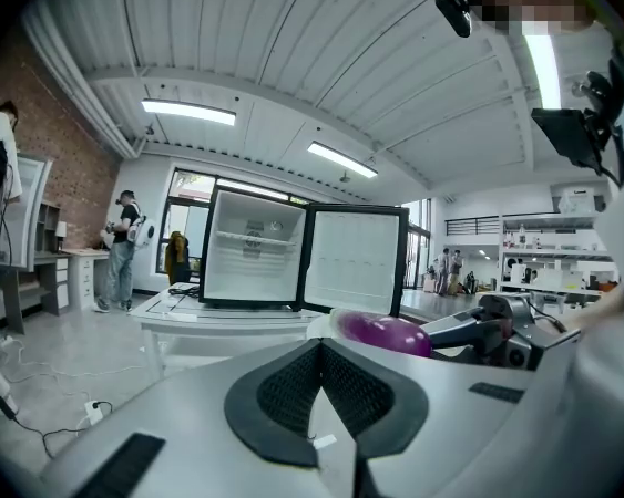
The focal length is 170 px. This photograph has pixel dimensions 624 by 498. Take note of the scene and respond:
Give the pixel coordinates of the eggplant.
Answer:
(381,333)

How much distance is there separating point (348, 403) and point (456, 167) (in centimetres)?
368.2

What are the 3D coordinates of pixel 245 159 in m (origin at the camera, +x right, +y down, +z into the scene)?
(-1.411, -1.904, 3.222)

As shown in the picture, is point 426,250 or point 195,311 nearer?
point 195,311

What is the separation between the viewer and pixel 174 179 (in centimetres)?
295.5

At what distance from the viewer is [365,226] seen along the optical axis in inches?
25.77

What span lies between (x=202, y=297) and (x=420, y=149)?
321.2 centimetres

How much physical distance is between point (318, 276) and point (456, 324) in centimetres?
56.2

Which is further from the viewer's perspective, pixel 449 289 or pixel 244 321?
pixel 449 289

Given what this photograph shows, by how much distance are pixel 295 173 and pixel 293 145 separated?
3.304 feet

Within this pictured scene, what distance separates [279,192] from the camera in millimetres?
3855

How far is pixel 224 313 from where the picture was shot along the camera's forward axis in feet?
1.890

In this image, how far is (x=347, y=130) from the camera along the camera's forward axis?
2014mm

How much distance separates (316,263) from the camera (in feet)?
2.289

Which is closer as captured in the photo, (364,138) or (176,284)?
(176,284)

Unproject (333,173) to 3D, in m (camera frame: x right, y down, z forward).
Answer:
(0.440, -1.619, 3.383)

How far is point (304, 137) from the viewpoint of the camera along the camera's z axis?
2401mm

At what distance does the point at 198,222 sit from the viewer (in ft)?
9.381
